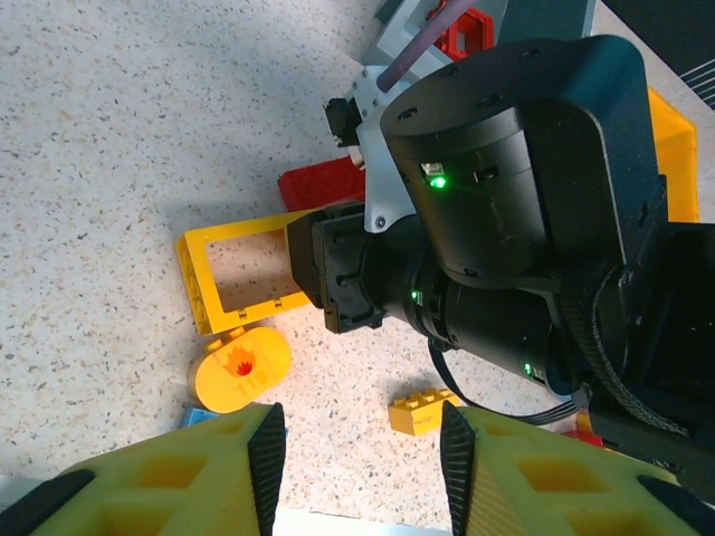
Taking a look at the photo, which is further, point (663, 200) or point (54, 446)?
point (54, 446)

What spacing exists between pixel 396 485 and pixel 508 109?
1.038 feet

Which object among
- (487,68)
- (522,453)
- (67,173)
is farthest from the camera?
(67,173)

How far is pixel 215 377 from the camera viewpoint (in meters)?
0.259

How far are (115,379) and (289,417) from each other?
0.116 meters

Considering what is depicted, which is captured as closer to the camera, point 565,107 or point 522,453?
point 522,453

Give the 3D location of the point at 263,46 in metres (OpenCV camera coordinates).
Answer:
(-0.075, -0.176, 0.344)

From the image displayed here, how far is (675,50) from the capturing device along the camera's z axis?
2.193 ft

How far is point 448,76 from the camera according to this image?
5.48 inches

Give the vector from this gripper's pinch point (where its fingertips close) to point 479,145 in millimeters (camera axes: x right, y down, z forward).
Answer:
(30, -66, 18)

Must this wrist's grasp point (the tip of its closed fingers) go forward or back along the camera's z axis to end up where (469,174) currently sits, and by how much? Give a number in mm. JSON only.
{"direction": "forward", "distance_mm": 25}

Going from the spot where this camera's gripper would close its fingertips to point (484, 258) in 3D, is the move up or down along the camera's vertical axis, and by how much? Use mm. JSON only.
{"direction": "up", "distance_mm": 37}

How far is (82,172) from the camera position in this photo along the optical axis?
269 millimetres

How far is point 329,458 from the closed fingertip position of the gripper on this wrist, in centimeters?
25.0

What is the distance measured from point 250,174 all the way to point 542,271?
0.244 meters

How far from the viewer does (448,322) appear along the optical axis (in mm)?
186

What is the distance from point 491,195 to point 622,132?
1.35 inches

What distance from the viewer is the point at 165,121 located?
0.299 metres

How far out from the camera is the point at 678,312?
0.131 meters

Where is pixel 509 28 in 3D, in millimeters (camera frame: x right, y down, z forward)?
(167, -262, 472)

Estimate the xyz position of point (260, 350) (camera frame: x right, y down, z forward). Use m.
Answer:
(-0.061, 0.052, 0.275)

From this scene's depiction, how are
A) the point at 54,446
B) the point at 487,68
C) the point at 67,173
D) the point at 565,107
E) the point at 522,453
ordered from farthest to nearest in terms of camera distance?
the point at 67,173 > the point at 54,446 > the point at 487,68 > the point at 565,107 > the point at 522,453

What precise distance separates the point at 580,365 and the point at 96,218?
10.86 inches

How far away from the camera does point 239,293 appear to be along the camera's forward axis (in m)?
0.305

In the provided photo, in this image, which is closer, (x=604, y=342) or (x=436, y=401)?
(x=604, y=342)

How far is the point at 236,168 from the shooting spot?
12.52 inches

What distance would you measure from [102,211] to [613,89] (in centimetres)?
27.9
